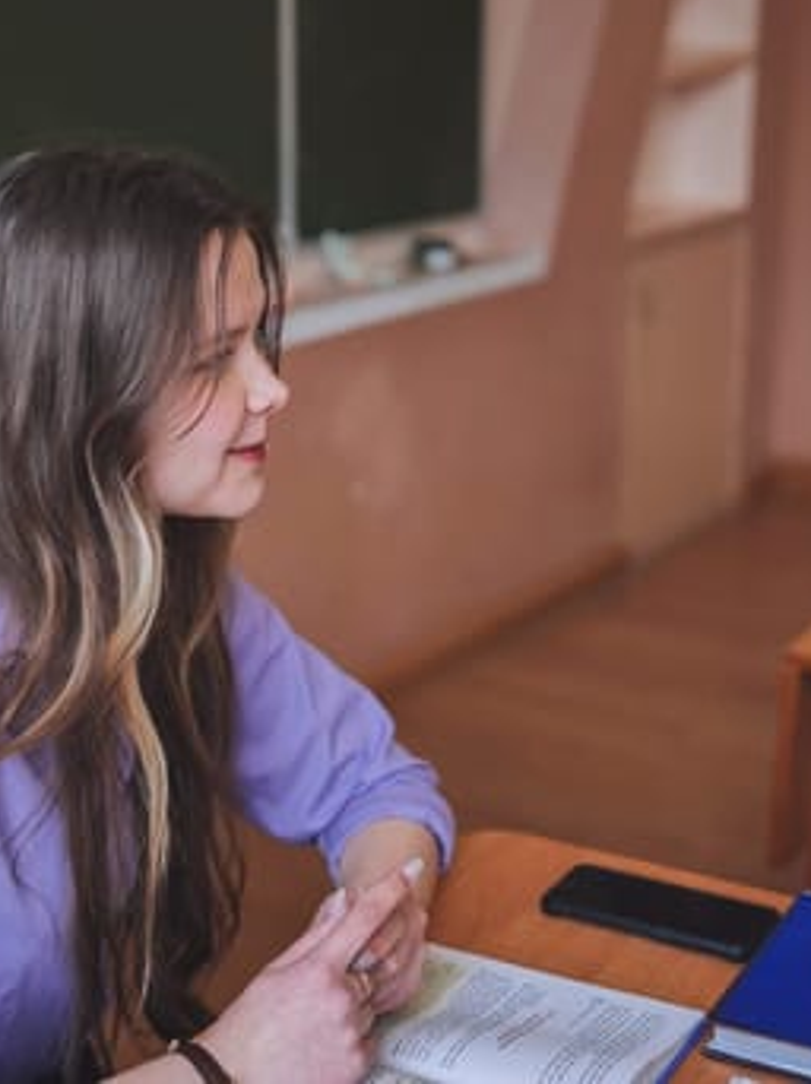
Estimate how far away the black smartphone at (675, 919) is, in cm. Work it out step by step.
Opposite edges: (551, 884), (768, 938)
Physical size across the line of sight ≈ 16.5 cm
Apparent size = sqrt((768 - 551)^2 + (938 - 884)^2) = 224 px
Focal length ≈ 1930 px
Distance from the camera = focal length * physical size / apparent size = 1930 * 16.5 / 224 = 142.2 cm
